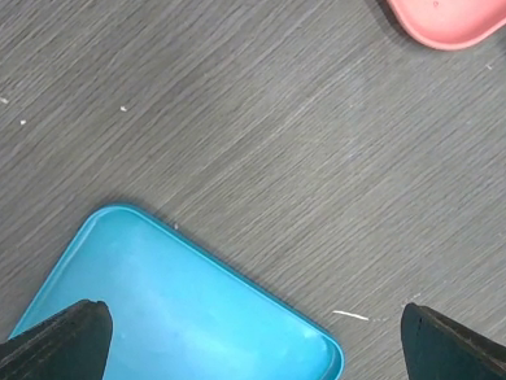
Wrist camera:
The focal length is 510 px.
tool tip to the pink tray @ [453, 3] along axis = 19.6 centimetres
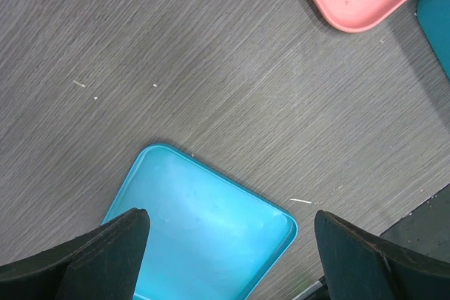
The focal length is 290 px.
tool tip to the pink tray @ [349, 15] along axis = 18.4 centimetres
